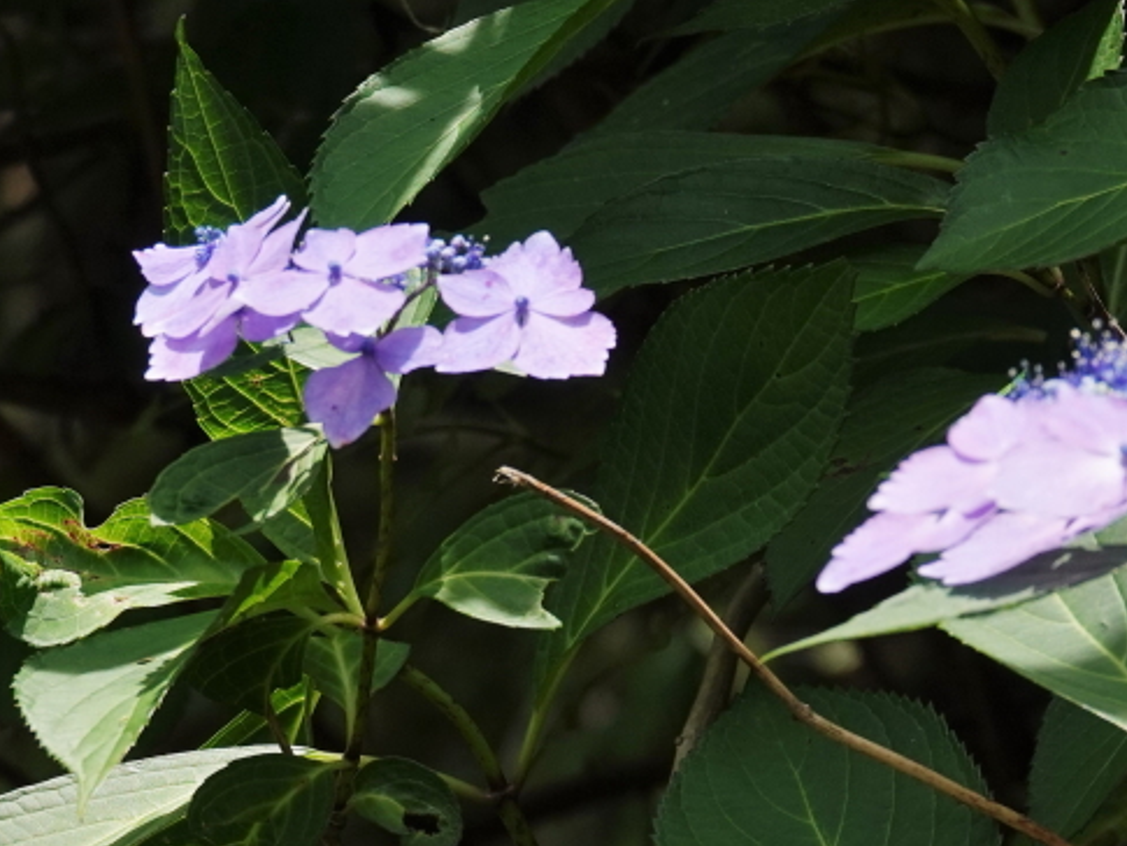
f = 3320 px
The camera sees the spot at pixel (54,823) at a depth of 67.0cm.
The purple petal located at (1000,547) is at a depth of 51.7cm.
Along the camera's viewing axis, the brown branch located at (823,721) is 62.0cm out.
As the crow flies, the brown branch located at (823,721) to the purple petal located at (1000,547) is 10.9cm.
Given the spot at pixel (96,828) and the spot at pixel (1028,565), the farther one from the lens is the spot at pixel (96,828).
